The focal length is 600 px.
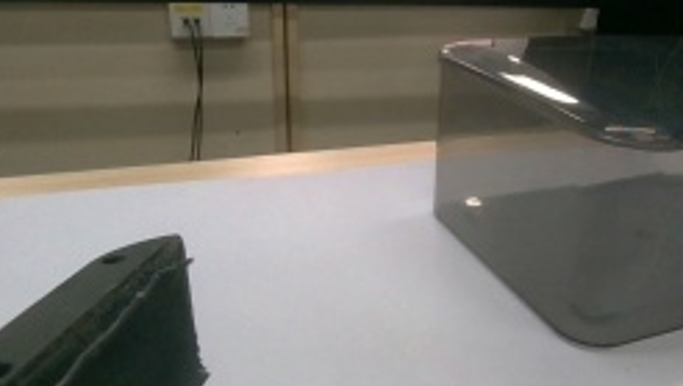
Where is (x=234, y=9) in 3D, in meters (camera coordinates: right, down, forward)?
(-0.234, -0.409, 1.408)

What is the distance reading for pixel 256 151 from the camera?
5.216ft

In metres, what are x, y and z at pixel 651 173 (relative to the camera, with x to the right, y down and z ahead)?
(0.118, -0.008, 0.218)

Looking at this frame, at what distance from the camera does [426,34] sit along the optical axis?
1616mm

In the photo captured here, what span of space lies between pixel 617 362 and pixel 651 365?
0.014 meters

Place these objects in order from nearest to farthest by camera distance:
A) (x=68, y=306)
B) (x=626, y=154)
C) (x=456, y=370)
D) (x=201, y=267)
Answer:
(x=68, y=306) < (x=626, y=154) < (x=456, y=370) < (x=201, y=267)

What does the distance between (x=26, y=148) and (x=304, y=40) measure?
26.34 inches

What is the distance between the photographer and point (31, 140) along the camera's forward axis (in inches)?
55.58

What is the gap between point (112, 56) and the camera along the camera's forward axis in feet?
4.559

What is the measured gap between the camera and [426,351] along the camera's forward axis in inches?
10.01

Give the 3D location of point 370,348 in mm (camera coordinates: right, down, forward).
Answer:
(13, 67, 257)

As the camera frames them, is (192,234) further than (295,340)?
Yes

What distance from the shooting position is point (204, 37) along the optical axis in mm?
1416

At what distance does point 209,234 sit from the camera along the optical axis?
35.3 centimetres

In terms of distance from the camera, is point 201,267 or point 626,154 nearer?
point 626,154

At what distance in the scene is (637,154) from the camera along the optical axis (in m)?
0.216

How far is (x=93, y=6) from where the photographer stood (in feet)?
4.401

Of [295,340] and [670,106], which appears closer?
[670,106]

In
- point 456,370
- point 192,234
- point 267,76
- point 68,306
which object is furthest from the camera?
point 267,76

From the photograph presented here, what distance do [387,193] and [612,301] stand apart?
0.615 ft

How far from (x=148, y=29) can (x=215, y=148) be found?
1.027 feet

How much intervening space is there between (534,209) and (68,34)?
1.306 m

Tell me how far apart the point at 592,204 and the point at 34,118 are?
4.586 ft
